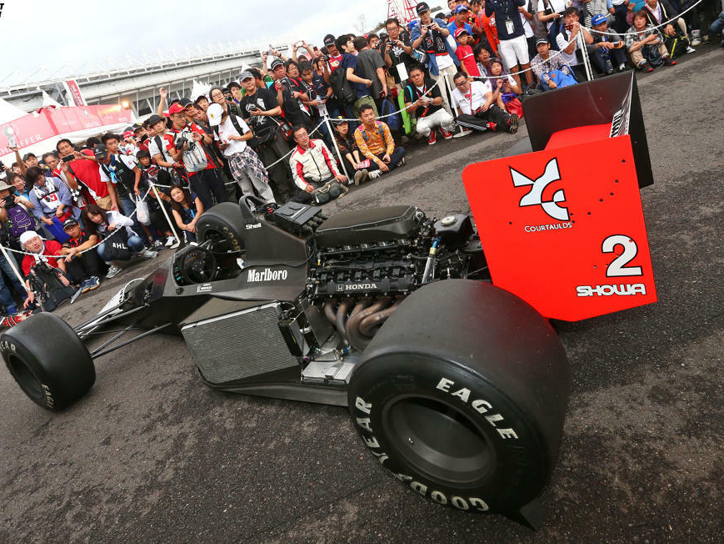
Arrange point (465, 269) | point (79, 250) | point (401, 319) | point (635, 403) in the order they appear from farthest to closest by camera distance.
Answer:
point (79, 250), point (465, 269), point (635, 403), point (401, 319)

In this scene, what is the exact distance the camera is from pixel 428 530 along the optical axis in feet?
7.00

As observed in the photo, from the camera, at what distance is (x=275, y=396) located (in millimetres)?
3256

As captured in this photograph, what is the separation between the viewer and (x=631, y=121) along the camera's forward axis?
9.33 feet

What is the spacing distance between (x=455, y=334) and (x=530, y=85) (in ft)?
28.3

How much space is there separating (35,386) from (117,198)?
5.75 metres

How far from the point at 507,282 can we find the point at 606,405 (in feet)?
2.74

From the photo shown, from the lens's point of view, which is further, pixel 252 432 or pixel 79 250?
pixel 79 250

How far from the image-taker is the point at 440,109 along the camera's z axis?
9018mm

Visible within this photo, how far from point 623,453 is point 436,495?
92 cm

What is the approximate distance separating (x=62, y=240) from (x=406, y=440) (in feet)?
28.1

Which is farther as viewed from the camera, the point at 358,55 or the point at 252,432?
the point at 358,55

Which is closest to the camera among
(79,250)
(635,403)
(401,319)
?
(401,319)

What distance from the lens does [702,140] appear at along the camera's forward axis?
500 cm

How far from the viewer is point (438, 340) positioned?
180cm

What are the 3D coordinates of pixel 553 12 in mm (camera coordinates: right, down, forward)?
(3807, -5139, 9173)

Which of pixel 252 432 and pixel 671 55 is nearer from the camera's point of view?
pixel 252 432

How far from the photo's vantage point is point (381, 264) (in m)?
2.91

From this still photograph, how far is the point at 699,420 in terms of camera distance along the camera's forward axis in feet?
7.23

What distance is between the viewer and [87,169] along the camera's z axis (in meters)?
8.73

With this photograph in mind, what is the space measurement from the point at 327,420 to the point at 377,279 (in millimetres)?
983

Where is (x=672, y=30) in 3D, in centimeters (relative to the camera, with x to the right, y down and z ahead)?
(568, -441, 845)

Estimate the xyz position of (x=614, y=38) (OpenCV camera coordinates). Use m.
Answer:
(5.00, -4.61, 9.15)
